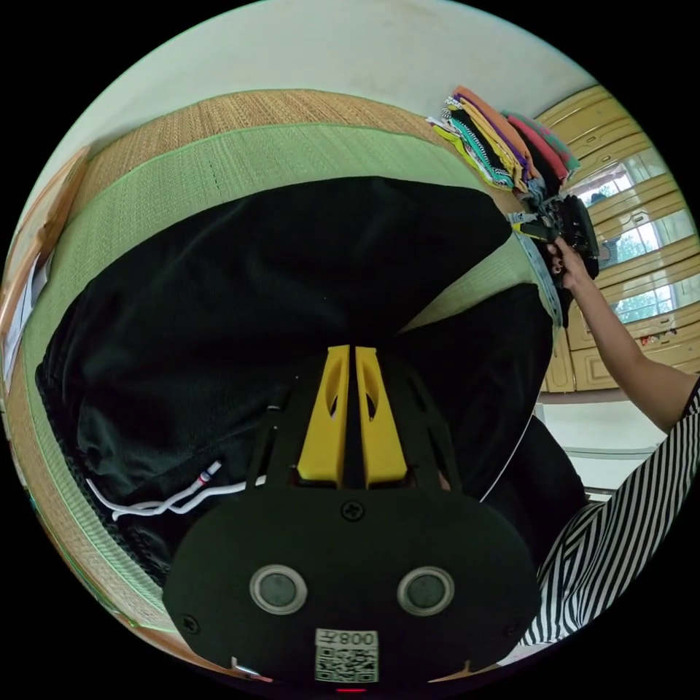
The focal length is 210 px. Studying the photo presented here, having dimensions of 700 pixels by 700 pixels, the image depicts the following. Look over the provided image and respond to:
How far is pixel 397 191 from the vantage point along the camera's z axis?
0.282 meters

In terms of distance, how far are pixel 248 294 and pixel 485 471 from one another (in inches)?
15.78

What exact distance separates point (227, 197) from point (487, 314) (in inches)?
16.77

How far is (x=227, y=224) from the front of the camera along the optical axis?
0.183 metres

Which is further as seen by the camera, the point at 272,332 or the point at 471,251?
the point at 471,251

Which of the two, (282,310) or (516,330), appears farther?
(516,330)

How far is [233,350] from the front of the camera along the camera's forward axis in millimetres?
176

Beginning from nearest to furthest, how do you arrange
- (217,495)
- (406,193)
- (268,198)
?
(217,495) → (268,198) → (406,193)

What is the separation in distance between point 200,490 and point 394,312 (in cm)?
28.7

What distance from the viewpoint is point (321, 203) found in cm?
22.9

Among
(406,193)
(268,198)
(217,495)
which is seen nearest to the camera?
(217,495)

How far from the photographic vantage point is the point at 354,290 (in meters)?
0.228

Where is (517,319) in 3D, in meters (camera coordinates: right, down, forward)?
(0.321, -0.072, 0.323)

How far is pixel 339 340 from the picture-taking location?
0.687 ft

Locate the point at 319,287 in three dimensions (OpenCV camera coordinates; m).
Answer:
(-0.037, -0.075, 0.215)

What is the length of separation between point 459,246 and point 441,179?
251mm

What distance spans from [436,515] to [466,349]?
261mm

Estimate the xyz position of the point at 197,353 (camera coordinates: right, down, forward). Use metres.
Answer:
(-0.149, -0.003, 0.163)

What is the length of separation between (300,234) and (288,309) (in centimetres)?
9.8

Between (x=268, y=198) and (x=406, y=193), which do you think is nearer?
(x=268, y=198)

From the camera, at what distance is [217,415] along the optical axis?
0.157 meters

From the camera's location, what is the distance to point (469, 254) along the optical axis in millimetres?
322

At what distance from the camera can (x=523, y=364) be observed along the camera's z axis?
11.90 inches
